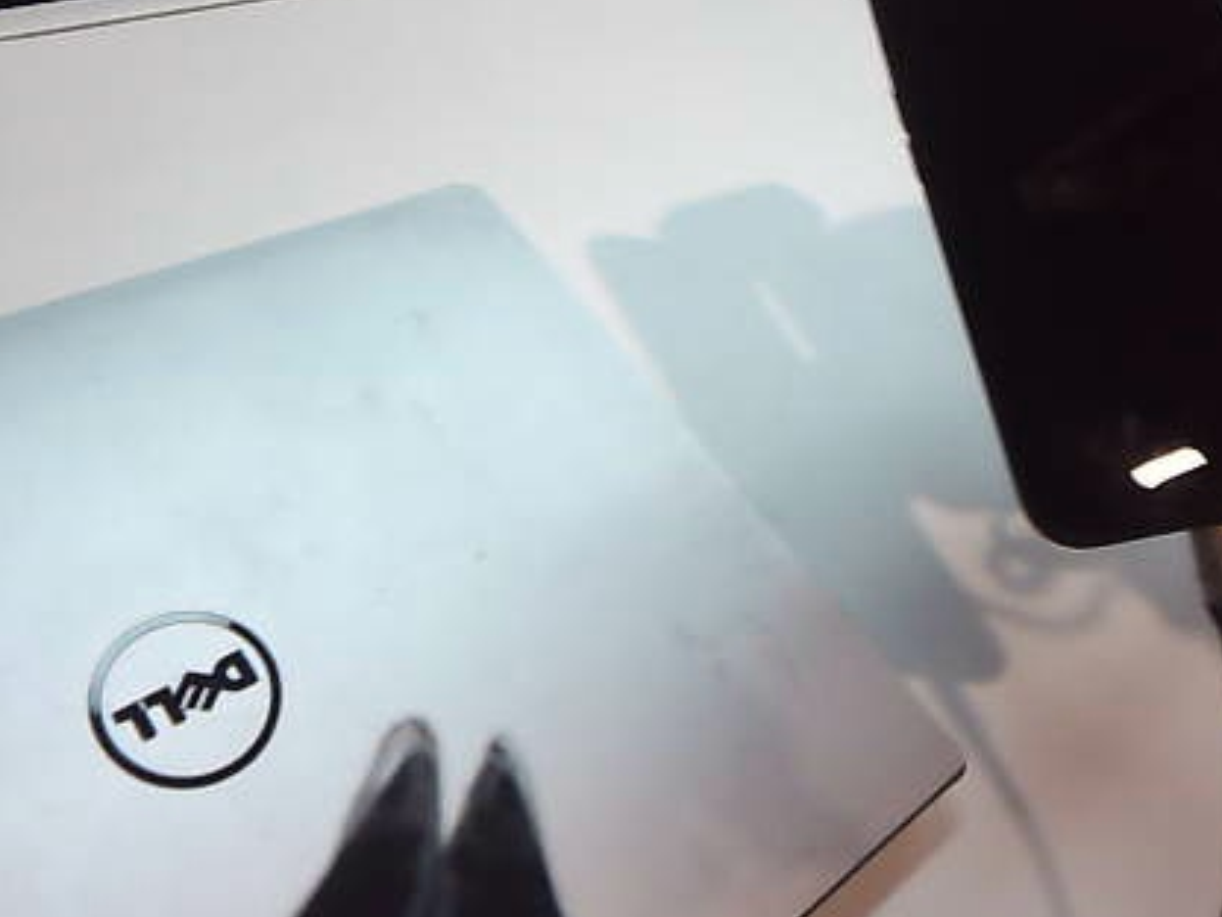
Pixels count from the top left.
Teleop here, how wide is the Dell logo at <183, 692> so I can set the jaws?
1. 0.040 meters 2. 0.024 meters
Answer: 1. 0.040 meters
